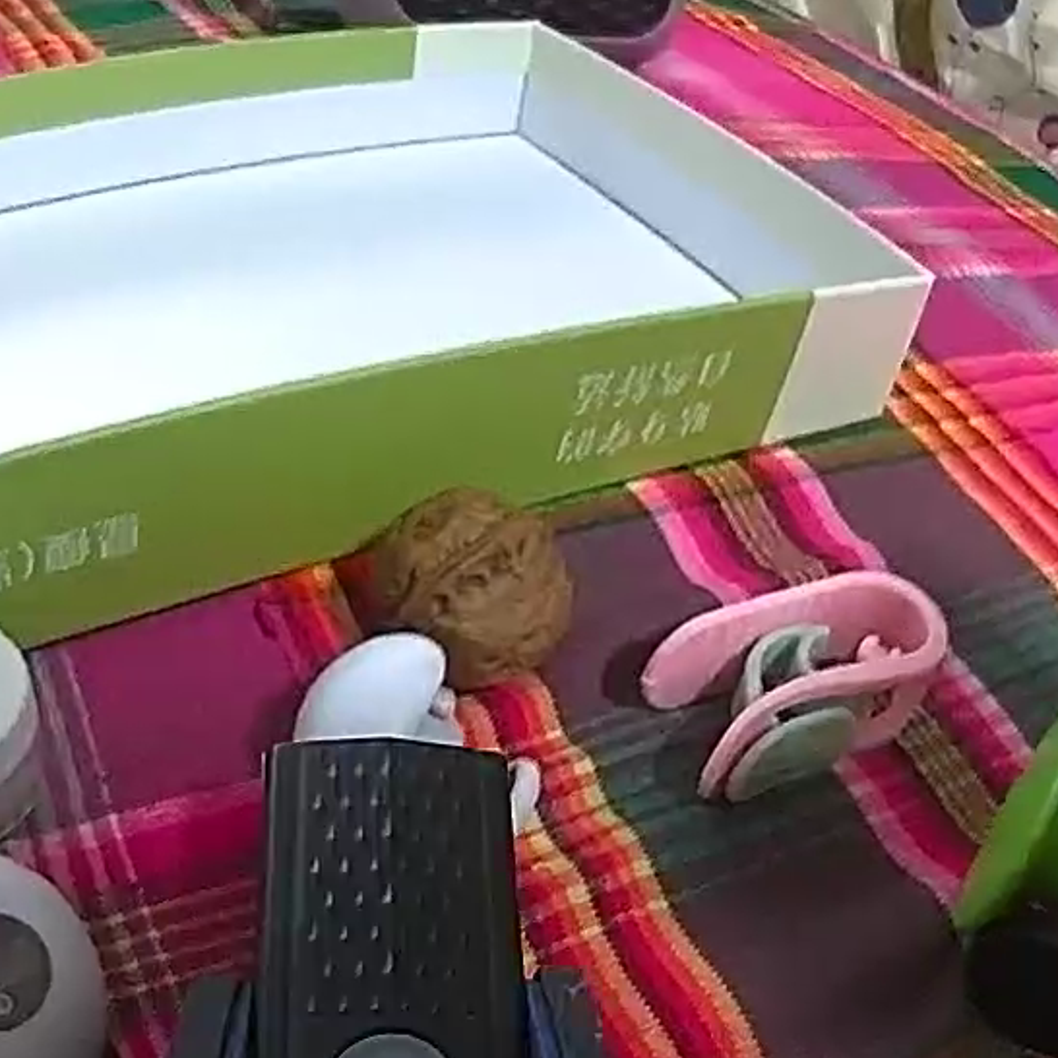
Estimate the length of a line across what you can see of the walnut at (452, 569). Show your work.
Physical size ≈ 2.8 cm
Opposite edges: (390, 527), (557, 640)
Size in the image = √((557 − 390)² + (640 − 527)²) = 202 px
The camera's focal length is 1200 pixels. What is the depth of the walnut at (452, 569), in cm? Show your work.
Distance from the camera = focal length × physical size / size in the image = 1200 × 2.8 / 202 = 16.6 cm
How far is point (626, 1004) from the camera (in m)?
0.142
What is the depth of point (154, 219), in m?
0.257
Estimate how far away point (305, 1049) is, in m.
0.109
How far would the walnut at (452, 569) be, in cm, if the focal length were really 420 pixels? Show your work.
Distance from the camera = focal length × physical size / size in the image = 420 × 2.8 / 202 = 5.8 cm
